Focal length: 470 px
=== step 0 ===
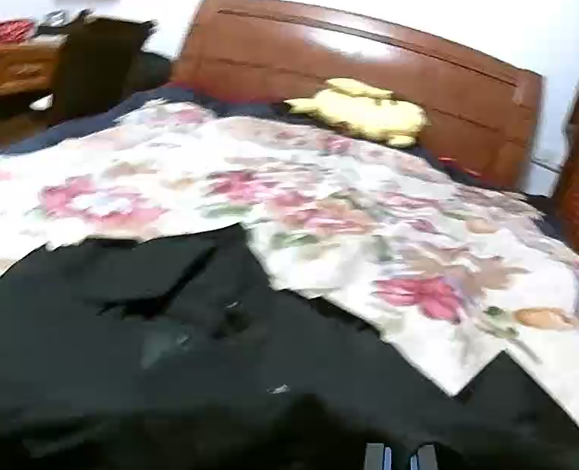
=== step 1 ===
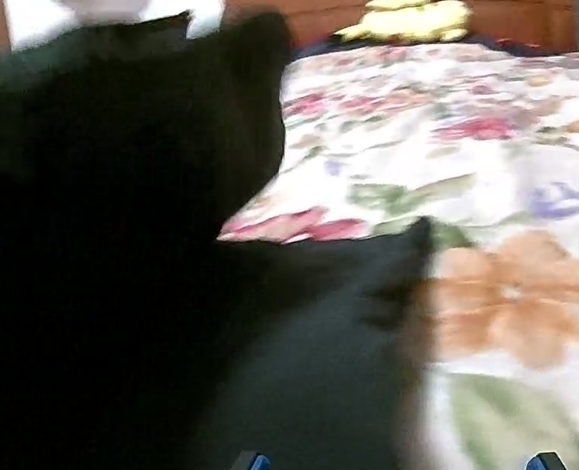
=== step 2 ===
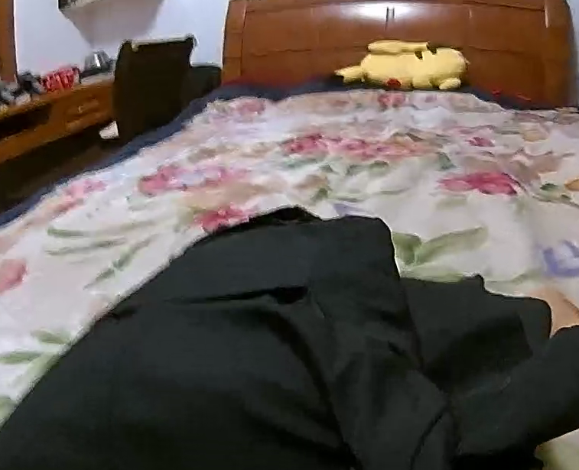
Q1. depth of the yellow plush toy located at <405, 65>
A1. Approximately 161.0 cm.

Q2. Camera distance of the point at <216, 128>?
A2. Estimated at 130.9 cm.

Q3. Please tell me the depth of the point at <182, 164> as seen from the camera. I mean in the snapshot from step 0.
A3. The point at <182, 164> sits about 101.9 cm away.

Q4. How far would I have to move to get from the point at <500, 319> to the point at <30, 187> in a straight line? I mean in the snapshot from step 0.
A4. About 79.4 cm, straight-line.

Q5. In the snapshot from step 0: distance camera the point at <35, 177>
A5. 81.8 cm, roughly.

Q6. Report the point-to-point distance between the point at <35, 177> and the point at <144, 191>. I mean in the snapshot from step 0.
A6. It's about 24.2 cm.

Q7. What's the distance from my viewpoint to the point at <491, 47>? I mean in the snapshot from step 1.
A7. That's 154.1 cm.

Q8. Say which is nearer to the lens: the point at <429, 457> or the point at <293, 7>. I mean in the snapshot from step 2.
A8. The point at <429, 457> is closer.

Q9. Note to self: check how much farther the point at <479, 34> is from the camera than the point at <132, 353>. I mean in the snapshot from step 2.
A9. It's 155.3 cm deeper.

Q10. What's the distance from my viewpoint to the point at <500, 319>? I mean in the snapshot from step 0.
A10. 57.1 cm or so.

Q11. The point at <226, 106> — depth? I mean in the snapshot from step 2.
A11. 164.7 cm or so.

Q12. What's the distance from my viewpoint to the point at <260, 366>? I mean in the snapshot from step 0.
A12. The point at <260, 366> sits about 39.4 cm away.

